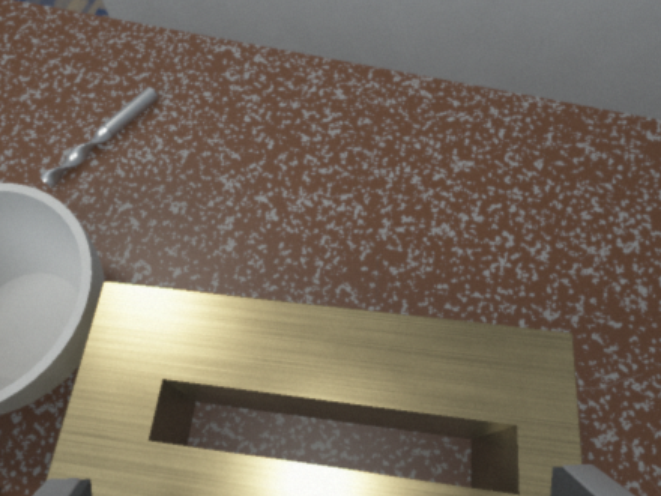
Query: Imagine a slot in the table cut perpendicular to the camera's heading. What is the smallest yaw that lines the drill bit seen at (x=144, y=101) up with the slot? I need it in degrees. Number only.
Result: 50
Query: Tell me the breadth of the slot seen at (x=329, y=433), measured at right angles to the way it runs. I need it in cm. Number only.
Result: 1.8
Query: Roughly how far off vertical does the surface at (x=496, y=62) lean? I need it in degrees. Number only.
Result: 0
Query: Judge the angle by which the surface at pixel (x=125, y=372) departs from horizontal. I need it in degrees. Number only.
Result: 0
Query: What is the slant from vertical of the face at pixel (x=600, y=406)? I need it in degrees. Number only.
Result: 90
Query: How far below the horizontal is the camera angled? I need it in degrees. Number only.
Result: 64
